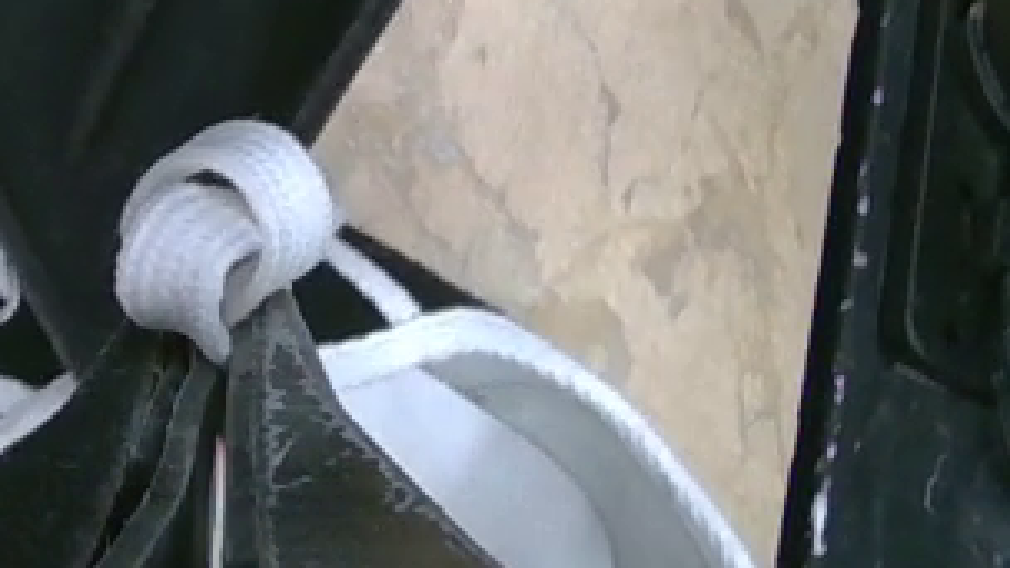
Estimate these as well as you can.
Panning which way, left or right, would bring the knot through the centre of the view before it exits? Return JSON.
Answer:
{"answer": "left"}
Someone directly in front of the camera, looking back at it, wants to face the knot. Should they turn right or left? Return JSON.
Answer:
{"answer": "right"}
